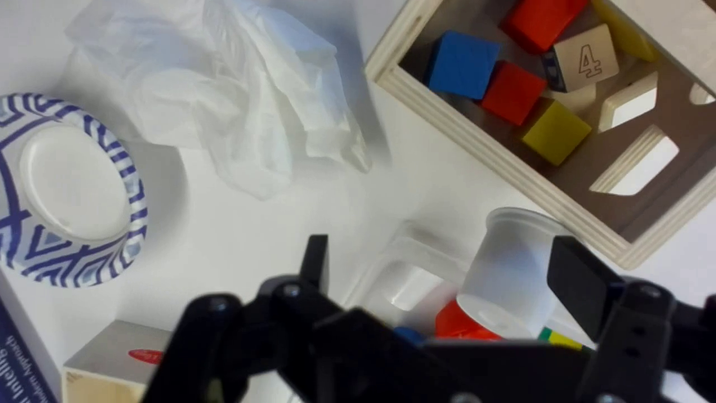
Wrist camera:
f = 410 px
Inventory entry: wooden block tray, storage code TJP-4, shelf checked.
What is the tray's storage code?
The tray's storage code is TJP-4.
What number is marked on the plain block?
The plain block is marked with the number 4.
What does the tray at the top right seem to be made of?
Wood
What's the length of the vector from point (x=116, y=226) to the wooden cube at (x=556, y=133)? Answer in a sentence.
The distance is about 35.0 cm.
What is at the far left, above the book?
It is an upside-down bowl.
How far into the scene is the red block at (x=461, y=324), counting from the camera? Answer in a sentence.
The red block at (x=461, y=324) sits about 30.8 cm away.
